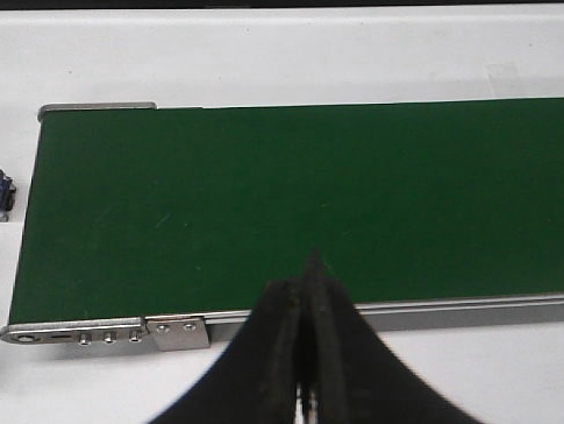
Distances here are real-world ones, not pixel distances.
The segment joining the point at (30, 72) and the point at (455, 238) has a length of 38 cm.
The segment joining the point at (487, 336) and the point at (92, 390) has a length of 27 cm.
The segment joining the point at (100, 58) and the point at (344, 359) has a length of 48 cm.
The estimated depth of the point at (30, 72) from the camera is 49 cm.
